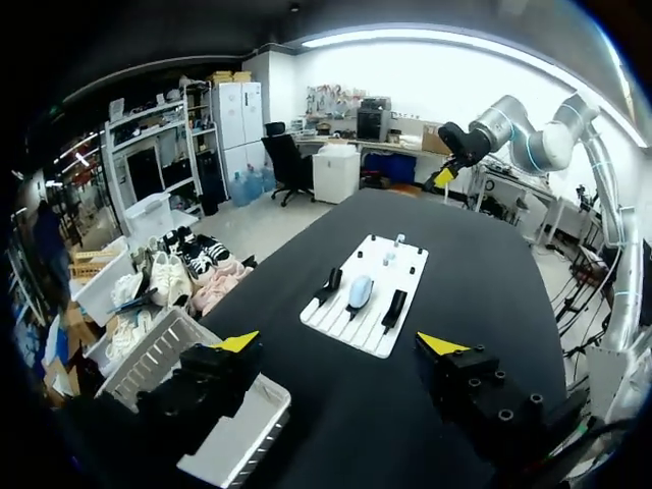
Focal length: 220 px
The spot at pixel (462, 281) is how far from the camera? A rough figure will do.
=> 0.4 m
How far does the spot at pixel (474, 184) lie from the point of view of this shot? A rough figure will do.
=> 2.3 m
What's the distance from my viewpoint to the spot at pixel (518, 278)? A rough figure will do.
=> 0.4 m
The spot at pixel (462, 281) from the spot at pixel (522, 198), distance? A rough figure will do.
=> 3.0 m
